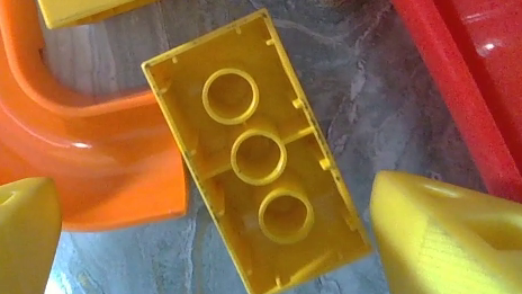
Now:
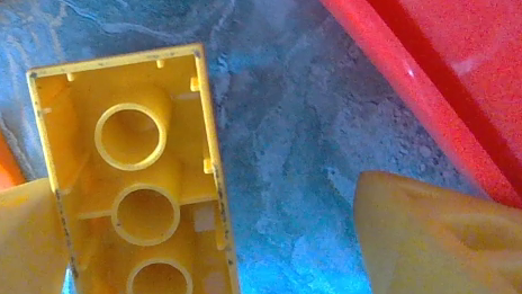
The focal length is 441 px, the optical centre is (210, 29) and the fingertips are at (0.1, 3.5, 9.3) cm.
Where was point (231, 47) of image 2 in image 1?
[370, 55]
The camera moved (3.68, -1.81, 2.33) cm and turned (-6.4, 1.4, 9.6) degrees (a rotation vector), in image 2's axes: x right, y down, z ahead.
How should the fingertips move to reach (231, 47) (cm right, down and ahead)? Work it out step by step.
Same point in image 1: (370, 55)
Lens distortion: small
Without the rotation = (370, 55) rotated by (6.4, -1.4, -9.6) degrees = (356, -20)
Shift in x = 356 - 231 = 125 px
Pixels from centre = 356 - 210 = 146 px
Depth = (focal length · move right - pixels from centre · move ahead) / shift = (441 · 3.68 - 146 · 2.33) / 125 = (1622.88 - 340.18) / 125 = 1282.7 / 125 = 10.3 cm
Right of the camera = (x - centre x) · depth / focal length = (231 - 210) · 10.3 / 441 = 0.5 cm
Down from the camera = (y - centre y) · depth / focal length = (47 - 29) · 10.3 / 441 = 0.4 cm
From the fingertips = (right, down, depth) - fingertips = (0.5, 0.4, 10.3) - (0.1, 3.5, 9.3) = (0.4, -3.1, 1.0) cm
Would the fingertips close on that exact spot? no
